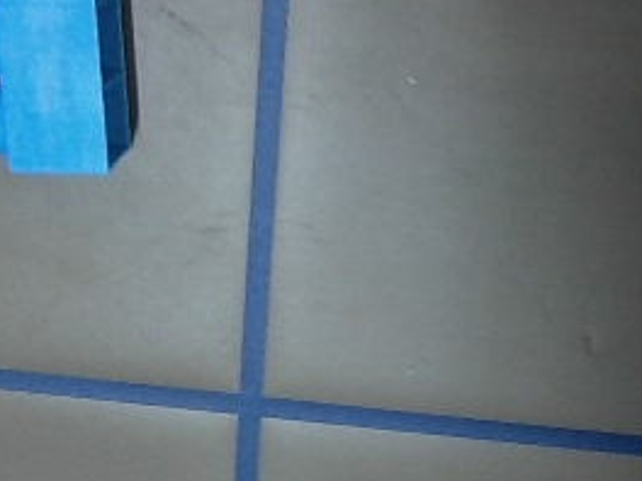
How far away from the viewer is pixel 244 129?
44.5cm

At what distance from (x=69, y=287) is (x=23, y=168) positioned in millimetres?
70

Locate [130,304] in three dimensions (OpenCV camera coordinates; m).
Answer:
(-0.078, 0.026, 0.479)

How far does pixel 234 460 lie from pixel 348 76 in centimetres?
17.9

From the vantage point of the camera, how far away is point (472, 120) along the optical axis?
43.4cm

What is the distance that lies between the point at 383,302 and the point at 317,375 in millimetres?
44

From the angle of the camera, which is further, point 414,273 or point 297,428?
point 297,428

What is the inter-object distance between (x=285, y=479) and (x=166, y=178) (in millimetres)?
145

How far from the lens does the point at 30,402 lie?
1.643ft

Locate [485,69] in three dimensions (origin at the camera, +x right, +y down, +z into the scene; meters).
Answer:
(0.063, -0.066, 0.426)

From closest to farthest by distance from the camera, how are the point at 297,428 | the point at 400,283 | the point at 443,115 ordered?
the point at 443,115 → the point at 400,283 → the point at 297,428

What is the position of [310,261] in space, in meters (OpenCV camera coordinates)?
(-0.004, 0.008, 0.464)

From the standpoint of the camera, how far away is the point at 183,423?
1.635ft

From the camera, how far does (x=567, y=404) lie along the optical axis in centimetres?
47.8

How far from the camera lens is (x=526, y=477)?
0.493 meters

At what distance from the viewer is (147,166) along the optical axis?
455mm

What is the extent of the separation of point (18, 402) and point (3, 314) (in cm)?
4.1

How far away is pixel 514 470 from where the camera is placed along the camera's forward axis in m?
0.493

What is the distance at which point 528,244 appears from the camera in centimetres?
45.2

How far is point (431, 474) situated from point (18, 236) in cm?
20.1

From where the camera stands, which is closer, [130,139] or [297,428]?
[130,139]

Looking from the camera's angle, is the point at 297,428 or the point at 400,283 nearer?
the point at 400,283

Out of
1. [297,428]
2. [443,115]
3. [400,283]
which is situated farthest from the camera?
[297,428]
